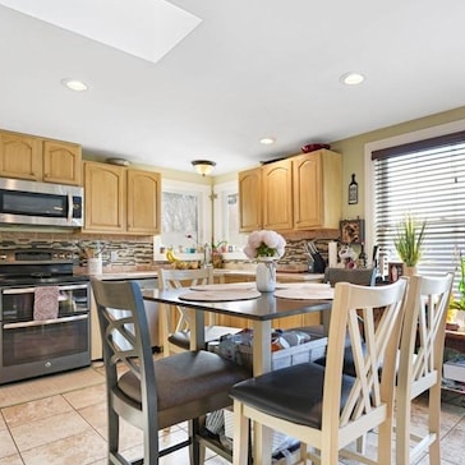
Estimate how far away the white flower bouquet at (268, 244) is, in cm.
193.4
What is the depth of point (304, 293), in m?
1.884
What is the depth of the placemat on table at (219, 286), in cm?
212.7
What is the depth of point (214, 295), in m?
1.787
